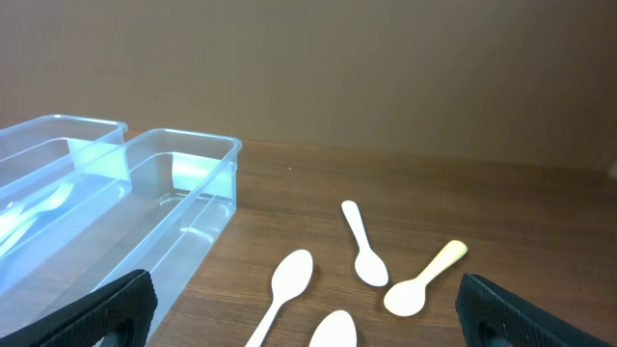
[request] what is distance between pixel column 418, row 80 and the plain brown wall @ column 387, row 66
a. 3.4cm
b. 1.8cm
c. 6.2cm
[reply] c. 6.2cm
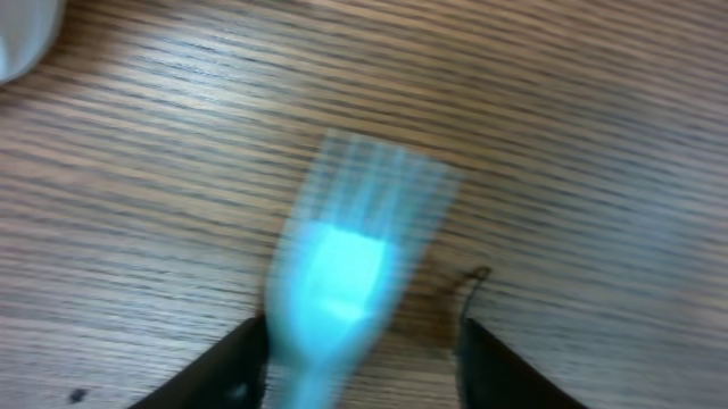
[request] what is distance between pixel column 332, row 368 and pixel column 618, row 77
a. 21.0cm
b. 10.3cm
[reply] b. 10.3cm
